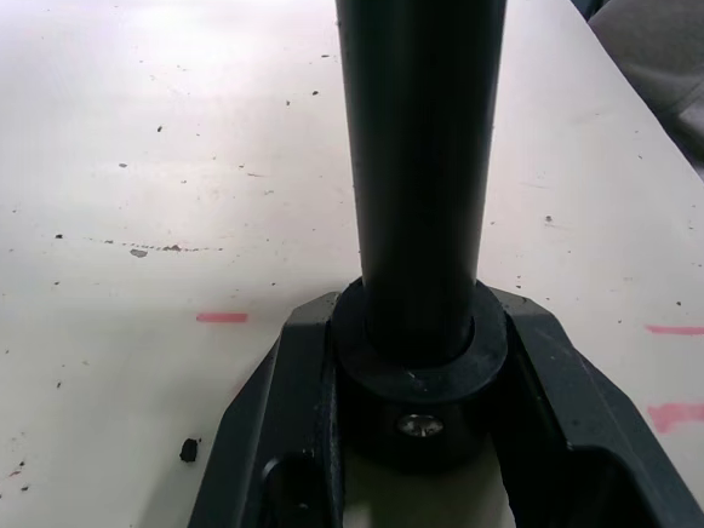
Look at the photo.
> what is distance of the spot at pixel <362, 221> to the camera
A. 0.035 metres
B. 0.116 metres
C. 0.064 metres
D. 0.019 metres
C.
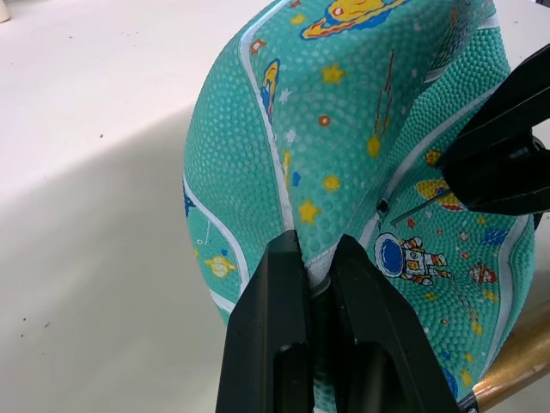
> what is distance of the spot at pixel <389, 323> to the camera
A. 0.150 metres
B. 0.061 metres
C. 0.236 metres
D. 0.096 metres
B.
